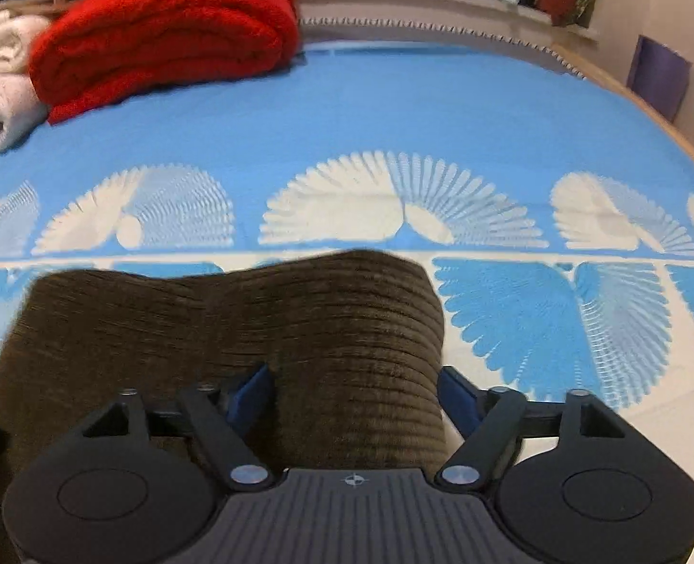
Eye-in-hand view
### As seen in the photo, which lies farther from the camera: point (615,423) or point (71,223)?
point (71,223)

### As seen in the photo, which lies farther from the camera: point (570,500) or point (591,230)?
point (591,230)

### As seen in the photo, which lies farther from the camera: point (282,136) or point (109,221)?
point (282,136)

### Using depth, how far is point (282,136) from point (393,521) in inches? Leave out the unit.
20.7

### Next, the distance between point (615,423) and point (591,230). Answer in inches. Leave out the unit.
15.7

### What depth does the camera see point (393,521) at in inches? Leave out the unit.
1.8

